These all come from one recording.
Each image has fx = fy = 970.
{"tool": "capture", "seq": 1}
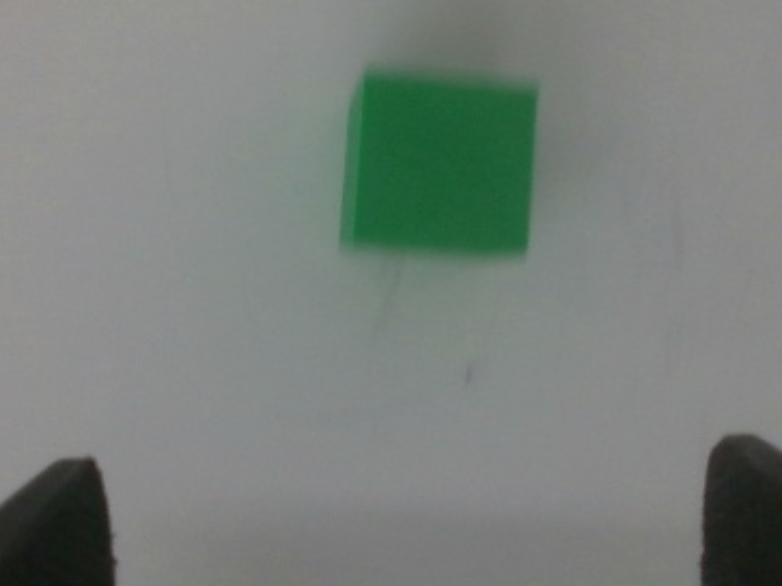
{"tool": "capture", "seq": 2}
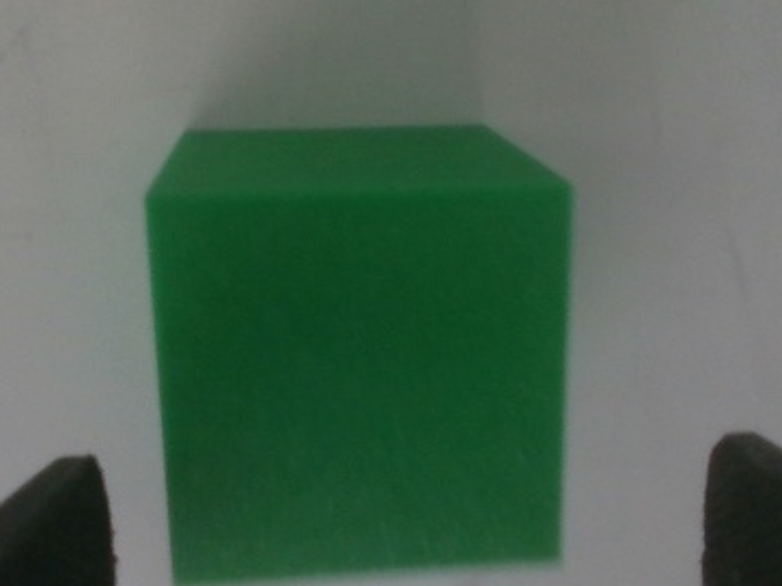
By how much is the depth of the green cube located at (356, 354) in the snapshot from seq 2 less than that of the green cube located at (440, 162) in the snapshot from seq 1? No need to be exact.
15 cm
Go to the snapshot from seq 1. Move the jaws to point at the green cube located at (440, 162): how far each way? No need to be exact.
right 1 cm and up 1 cm
